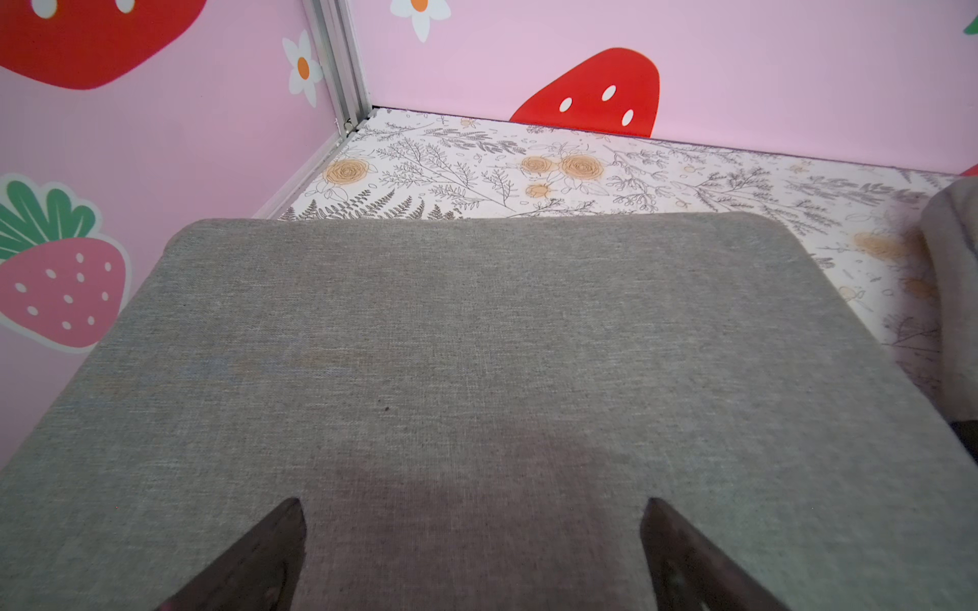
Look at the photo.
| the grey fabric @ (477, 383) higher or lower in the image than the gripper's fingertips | Higher. |
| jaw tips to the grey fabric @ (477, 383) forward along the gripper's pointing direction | 56 millimeters. |
